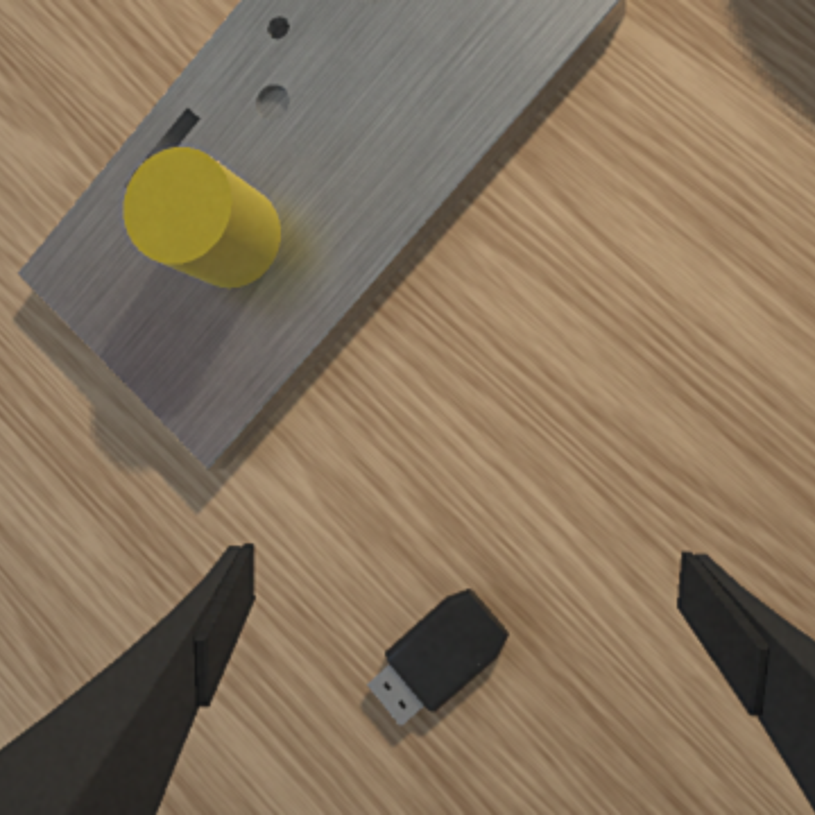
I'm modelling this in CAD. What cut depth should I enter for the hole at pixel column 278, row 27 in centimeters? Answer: 0.5
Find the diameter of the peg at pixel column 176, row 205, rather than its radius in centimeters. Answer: 2.9
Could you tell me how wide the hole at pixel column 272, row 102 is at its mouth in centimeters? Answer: 1.0
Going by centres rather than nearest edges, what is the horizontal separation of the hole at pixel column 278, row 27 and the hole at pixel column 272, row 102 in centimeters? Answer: 2.1
